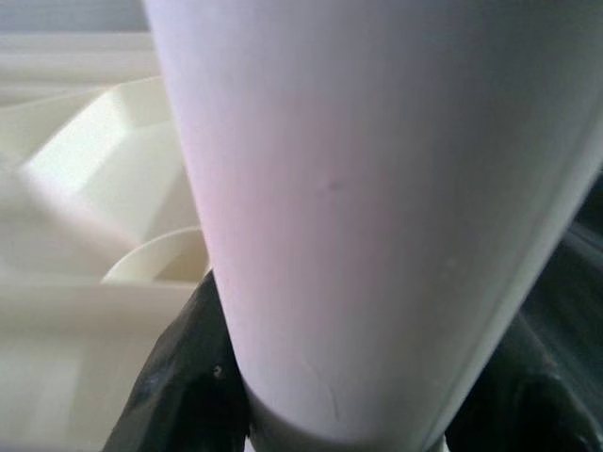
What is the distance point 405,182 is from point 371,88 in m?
0.01

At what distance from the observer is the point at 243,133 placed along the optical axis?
47 mm

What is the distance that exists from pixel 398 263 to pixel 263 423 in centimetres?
3.5

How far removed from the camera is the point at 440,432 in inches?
2.40

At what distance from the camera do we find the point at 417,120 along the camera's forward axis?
0.04 meters

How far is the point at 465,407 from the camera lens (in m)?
0.06

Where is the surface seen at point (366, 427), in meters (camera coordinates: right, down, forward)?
(0.010, 0.030, 0.056)

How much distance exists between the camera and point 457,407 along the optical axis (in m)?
0.06

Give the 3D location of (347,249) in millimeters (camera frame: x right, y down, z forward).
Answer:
(6, 4, 52)

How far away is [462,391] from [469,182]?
0.03 metres

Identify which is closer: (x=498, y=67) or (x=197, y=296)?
(x=498, y=67)

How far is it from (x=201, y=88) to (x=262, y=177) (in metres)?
0.01

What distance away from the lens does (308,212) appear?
50 millimetres

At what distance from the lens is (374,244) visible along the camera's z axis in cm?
5.1

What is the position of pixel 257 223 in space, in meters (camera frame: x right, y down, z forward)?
(-0.006, 0.000, 0.053)

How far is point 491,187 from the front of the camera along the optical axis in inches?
1.85

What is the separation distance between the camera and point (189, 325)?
0.203 feet

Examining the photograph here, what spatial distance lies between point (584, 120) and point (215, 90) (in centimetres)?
4.4

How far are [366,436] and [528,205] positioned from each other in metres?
0.04

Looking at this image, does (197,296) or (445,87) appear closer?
(445,87)
